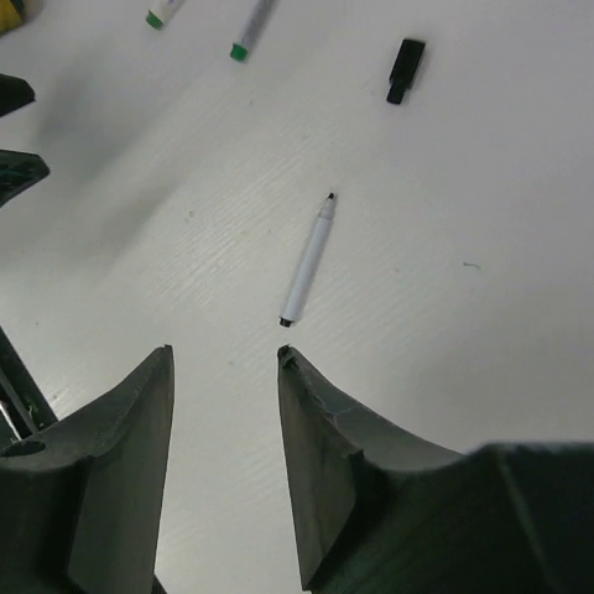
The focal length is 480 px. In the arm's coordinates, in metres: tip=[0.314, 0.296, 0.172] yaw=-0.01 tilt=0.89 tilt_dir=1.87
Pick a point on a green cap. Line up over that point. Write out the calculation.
Green cap: at (238, 52)
Spot straight below the gripper: (318, 310)
Gap right in the picture ≈ -0.051 m
Gap up in the picture ≈ 0.163 m
Picture right, in the arm's axes = (cos(yaw), sin(yaw)) = (cos(-0.01), sin(-0.01)) = (1.000, -0.010)
Picture up, in the arm's axes = (-sin(yaw), cos(yaw)) = (0.010, 1.000)
Move = gap right * picture right + gap up * picture up = -0.051 * (1.000, -0.010) + 0.163 * (0.010, 1.000) = (-0.049, 0.164) m
Target = tip + move = (0.314, 0.296) + (-0.049, 0.164) = (0.265, 0.460) m
Length of the move = sqrt((-0.049)^2 + 0.164^2) = 0.171 m
Lined up before moving (within 0.02 m)? 0.171 >= 0.02, so no
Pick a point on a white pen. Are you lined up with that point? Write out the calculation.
White pen: at (309, 262)
Spot straight below the gripper: (318, 310)
Gap right in the picture ≈ -0.005 m
Gap up in the picture ≈ 0.030 m
Picture right, in the arm's axes = (cos(yaw), sin(yaw)) = (cos(-0.01), sin(-0.01)) = (1.000, -0.010)
Picture up, in the arm's axes = (-sin(yaw), cos(yaw)) = (0.010, 1.000)
Move = gap right * picture right + gap up * picture up = -0.005 * (1.000, -0.010) + 0.030 * (0.010, 1.000) = (-0.005, 0.030) m
Target = tip + move = (0.314, 0.296) + (-0.005, 0.030) = (0.309, 0.326) m
Length of the move = sqrt((-0.005)^2 + 0.030^2) = 0.030 m
Lined up (within 0.02 m)? 0.030 >= 0.02, so no
